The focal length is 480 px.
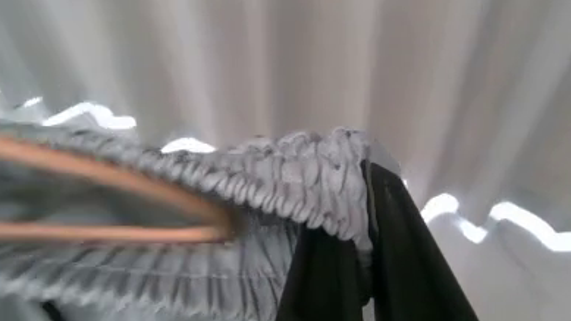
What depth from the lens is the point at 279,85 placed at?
46.85 inches

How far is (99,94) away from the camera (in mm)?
1429

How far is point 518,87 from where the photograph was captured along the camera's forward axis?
0.98 metres

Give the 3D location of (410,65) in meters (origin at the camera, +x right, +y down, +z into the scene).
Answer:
(0.269, -0.205, 1.025)

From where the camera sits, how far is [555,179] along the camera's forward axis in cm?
112.1

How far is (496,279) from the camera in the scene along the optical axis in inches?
46.22

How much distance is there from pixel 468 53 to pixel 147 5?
0.72 meters

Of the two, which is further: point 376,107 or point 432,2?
point 376,107

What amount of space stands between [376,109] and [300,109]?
0.656ft

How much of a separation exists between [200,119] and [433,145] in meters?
0.65

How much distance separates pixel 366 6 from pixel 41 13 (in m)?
0.82

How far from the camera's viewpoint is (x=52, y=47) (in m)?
1.34

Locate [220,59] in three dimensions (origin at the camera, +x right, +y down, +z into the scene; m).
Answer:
(-0.156, -0.245, 1.190)

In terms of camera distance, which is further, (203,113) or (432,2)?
(203,113)

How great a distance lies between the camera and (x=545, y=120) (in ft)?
3.32

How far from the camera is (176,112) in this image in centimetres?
139.8

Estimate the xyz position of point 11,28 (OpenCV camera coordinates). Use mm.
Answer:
(-725, -348, 1320)

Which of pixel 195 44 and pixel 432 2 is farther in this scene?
pixel 195 44

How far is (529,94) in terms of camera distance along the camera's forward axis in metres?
0.98

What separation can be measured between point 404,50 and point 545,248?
68.7cm

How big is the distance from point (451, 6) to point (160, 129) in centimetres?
90.0
